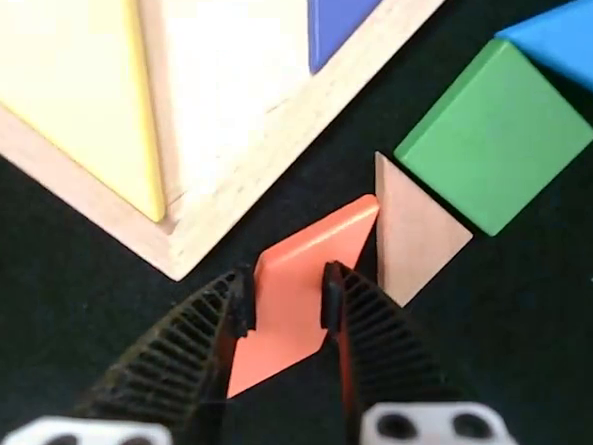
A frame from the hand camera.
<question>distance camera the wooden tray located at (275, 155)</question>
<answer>112 mm</answer>
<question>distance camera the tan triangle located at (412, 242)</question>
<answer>125 mm</answer>
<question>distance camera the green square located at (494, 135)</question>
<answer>112 mm</answer>
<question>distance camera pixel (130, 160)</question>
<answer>112 mm</answer>
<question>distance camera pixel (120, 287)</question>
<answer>130 mm</answer>
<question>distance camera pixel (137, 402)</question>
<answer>83 mm</answer>
